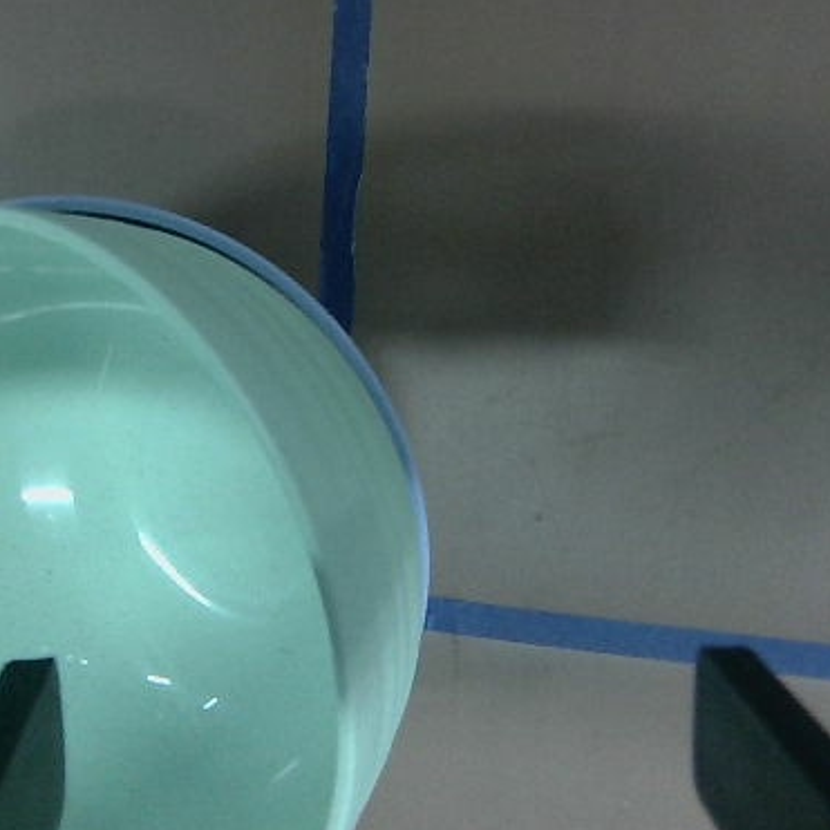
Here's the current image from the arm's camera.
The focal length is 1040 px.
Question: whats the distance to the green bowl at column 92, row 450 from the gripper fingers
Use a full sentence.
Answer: The straight-line distance between the gripper tips and the green bowl at column 92, row 450 is 14.3cm.

